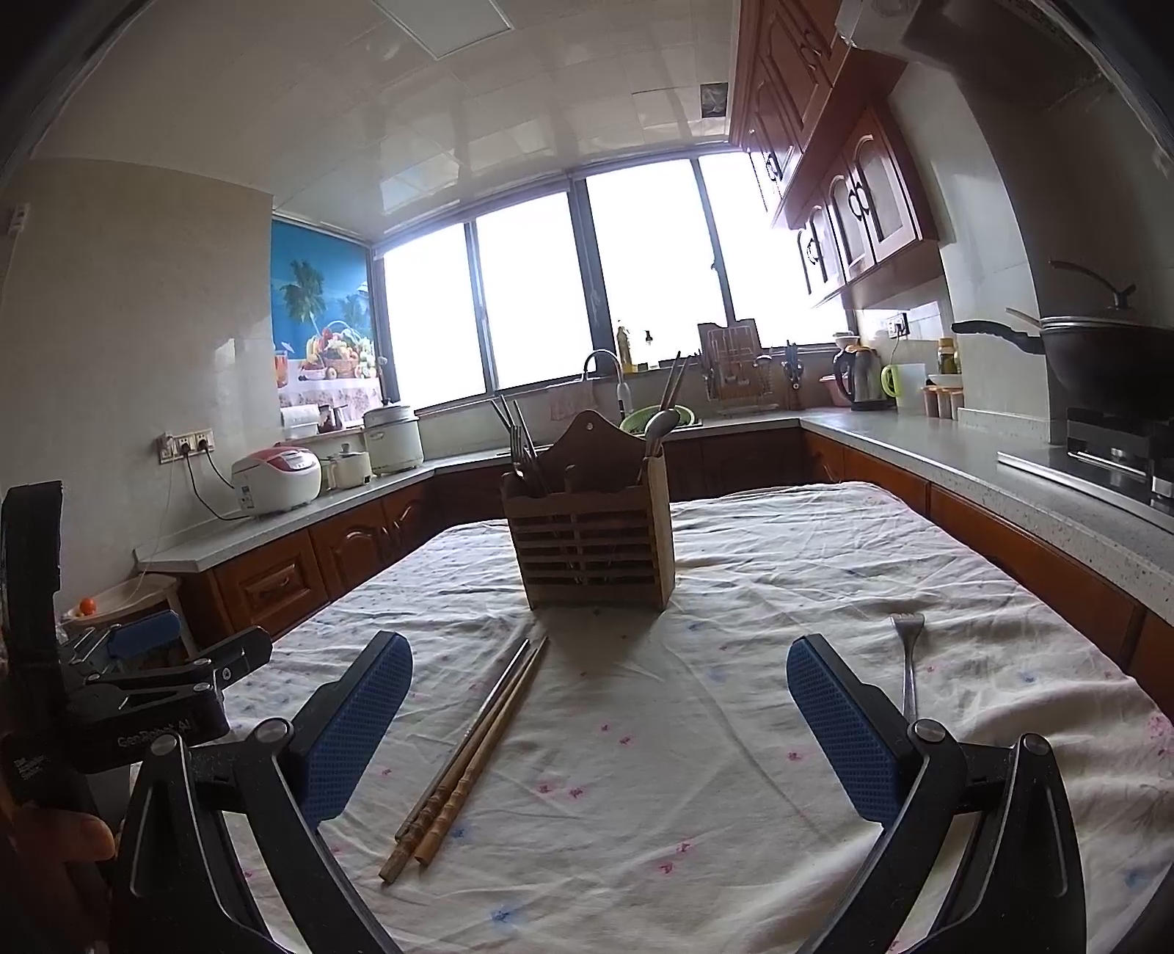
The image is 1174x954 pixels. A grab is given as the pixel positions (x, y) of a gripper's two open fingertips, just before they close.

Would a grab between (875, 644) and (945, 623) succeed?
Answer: Yes

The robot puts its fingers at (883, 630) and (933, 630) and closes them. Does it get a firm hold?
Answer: Yes

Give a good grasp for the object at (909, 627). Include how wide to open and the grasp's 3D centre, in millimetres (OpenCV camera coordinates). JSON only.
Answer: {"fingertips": [[877, 632], [937, 638]], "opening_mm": 49, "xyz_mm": [226, 96, 262]}

